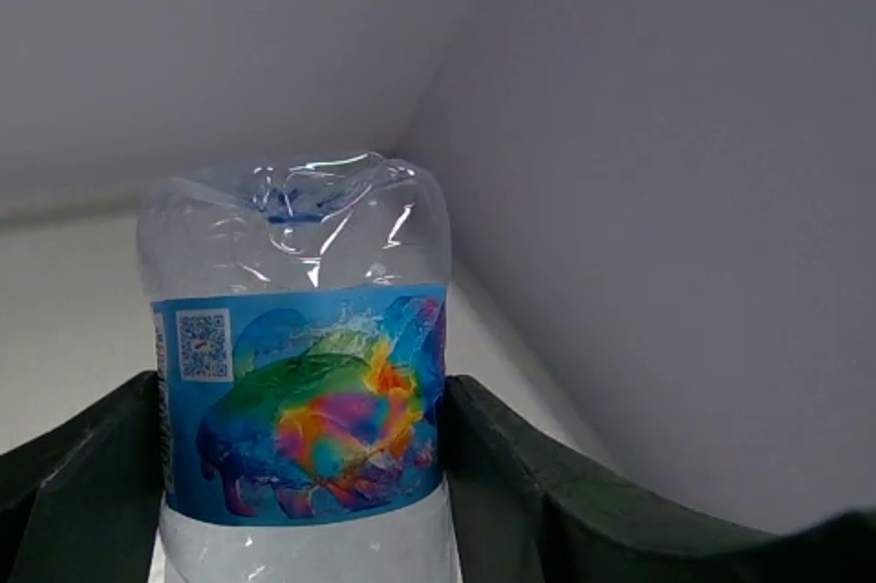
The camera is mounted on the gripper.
- After mirroring the image left-to-right, is the bottle @ column 295, row 280 on the right or left side?
- Right
- Which direction, left or right, would you tug the bottle @ column 295, row 280 to get it farther from the middle of the image?
- Left
